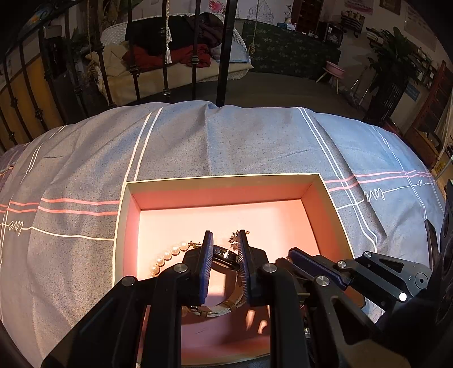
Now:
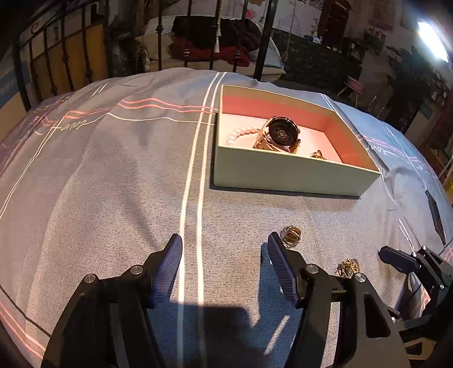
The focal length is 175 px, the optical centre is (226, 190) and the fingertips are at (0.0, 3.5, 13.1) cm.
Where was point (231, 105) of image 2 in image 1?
[152, 199]
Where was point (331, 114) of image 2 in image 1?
[312, 178]
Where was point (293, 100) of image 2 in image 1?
[246, 179]
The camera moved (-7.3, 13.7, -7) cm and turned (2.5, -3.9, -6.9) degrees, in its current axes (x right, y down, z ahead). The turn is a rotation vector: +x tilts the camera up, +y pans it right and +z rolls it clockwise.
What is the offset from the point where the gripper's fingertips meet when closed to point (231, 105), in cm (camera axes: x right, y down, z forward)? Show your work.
Match in image 1: (152, 199)
Lens distortion: too large to triangulate
Estimated depth ≈ 24.0 cm
Right of the camera ≈ 0.8 cm
Down from the camera ≈ -12.9 cm
Offset = (right, down, depth) - fingertips = (0.8, -12.9, 24.0) - (0.0, 3.5, 13.1) = (0.8, -16.4, 10.9) cm
Is that point where the fingertips would close? no
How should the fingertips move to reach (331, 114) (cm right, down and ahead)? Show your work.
Match in image 1: (312, 178)
Lens distortion: too large to triangulate
Estimated depth ≈ 23.7 cm
Right of the camera ≈ 18.0 cm
Down from the camera ≈ -13.1 cm
Offset = (right, down, depth) - fingertips = (18.0, -13.1, 23.7) - (0.0, 3.5, 13.1) = (18.0, -16.6, 10.6) cm
Is that point where the fingertips would close? no
